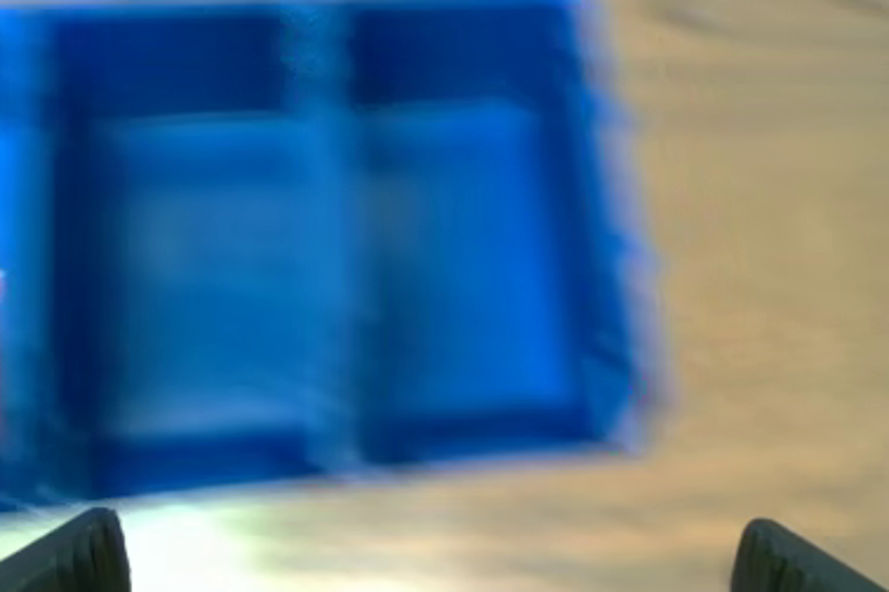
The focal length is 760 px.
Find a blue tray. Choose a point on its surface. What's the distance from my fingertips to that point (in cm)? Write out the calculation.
Where the fingertips would meet: pixel (415, 565), depth: about 9.6 cm
Blue tray: pixel (276, 189), depth: about 33.0 cm
Forward = object depth - fingertip depth = 33.0 - 9.6 = 23.4 cm
Right of the fingertips: about -6.0 cm
Down from the fingertips: about -7.7 cm
Total distance = sqrt(forward^2 + right^2 + down^2) = sqrt(23.4^2 + (-6.0)^2 + (-7.7)^2) = 25.4 cm
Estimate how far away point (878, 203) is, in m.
0.373
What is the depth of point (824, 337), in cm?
35.1
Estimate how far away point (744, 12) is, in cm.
39.0
